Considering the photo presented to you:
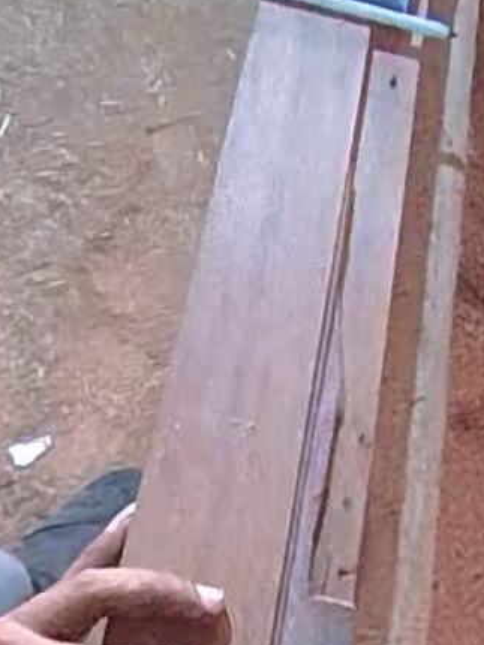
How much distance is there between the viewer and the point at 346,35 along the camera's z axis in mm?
519

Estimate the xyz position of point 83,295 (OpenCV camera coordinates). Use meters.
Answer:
(-0.219, -0.038, 1.323)

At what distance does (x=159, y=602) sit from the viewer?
39.8 centimetres

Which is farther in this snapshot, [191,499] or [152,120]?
[152,120]

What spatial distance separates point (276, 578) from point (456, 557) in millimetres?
584

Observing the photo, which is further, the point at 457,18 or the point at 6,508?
the point at 6,508

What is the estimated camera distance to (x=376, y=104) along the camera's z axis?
515 millimetres

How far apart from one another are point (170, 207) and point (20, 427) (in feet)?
1.169

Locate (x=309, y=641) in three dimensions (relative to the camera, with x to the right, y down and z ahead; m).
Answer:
(0.028, 0.132, 0.415)

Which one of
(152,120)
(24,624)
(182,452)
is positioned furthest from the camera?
(152,120)

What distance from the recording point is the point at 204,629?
419 millimetres

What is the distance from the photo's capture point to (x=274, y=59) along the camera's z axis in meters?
0.505

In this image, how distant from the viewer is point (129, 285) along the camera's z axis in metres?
1.313

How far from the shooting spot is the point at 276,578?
42.1 centimetres

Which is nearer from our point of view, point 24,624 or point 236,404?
point 24,624

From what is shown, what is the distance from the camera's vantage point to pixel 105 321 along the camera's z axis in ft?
4.275

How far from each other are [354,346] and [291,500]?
8.1 cm

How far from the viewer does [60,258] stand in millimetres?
1342

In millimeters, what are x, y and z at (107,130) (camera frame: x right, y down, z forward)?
(-200, -284, 1393)

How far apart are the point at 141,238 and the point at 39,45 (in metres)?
0.370

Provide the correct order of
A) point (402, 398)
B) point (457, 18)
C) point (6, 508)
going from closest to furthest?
1. point (402, 398)
2. point (457, 18)
3. point (6, 508)

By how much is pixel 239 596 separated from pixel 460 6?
15.56 inches

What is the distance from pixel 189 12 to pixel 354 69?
3.293 feet
